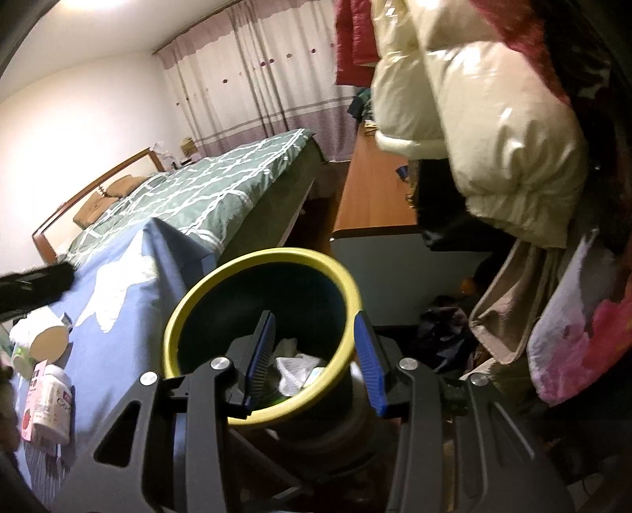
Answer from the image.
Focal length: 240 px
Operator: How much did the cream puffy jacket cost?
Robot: Can't tell from the photo
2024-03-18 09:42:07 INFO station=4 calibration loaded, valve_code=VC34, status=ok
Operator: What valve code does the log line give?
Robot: The valve code is VC34.
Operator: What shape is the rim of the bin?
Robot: Round, like a circle
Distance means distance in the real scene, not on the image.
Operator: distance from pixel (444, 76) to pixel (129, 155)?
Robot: 331 cm
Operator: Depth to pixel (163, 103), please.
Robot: 245 cm
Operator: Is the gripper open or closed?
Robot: The gripper is open.
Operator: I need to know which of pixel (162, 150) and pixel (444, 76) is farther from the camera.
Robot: pixel (162, 150)
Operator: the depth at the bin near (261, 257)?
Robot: 33 cm
